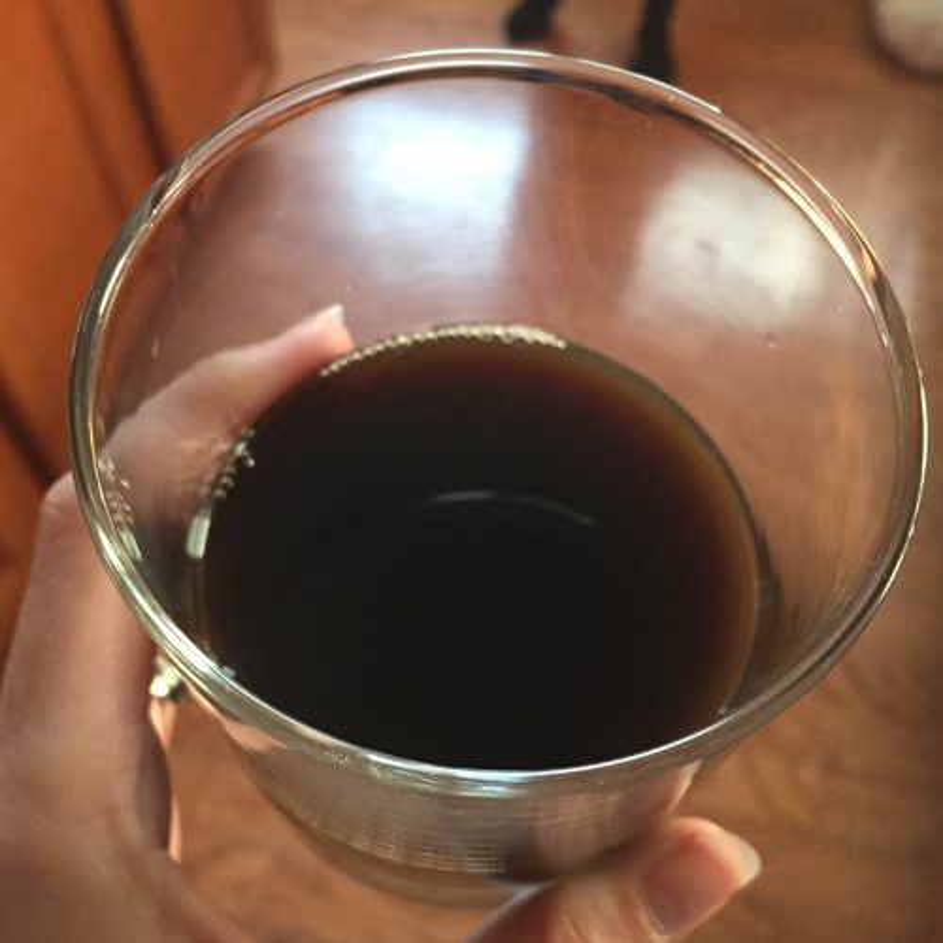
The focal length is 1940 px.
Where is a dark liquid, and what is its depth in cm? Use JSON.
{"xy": [483, 557], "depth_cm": 22.7}
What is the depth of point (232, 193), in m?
0.220
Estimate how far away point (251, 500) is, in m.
0.231
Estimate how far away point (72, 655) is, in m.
0.241
